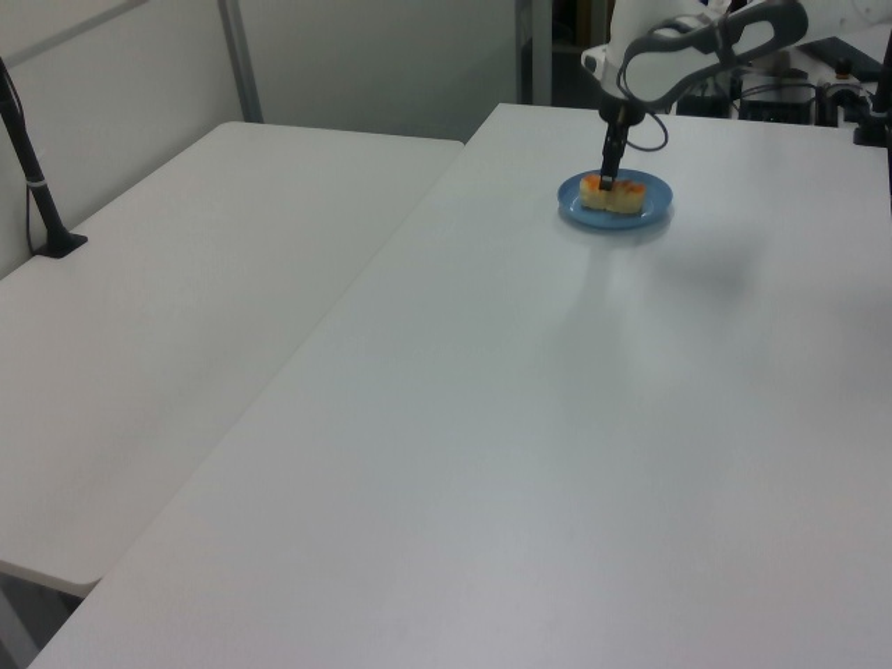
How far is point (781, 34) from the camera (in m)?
1.027
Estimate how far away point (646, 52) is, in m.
1.137
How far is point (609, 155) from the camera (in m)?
1.357
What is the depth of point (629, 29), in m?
1.223
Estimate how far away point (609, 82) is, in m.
1.298
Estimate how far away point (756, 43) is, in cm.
104.9
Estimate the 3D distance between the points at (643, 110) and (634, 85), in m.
0.185
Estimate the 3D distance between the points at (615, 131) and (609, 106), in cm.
4.3
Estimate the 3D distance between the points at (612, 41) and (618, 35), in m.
0.020
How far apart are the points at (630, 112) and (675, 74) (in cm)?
20.2
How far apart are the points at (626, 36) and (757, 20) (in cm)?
23.5
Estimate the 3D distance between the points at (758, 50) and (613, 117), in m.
0.311
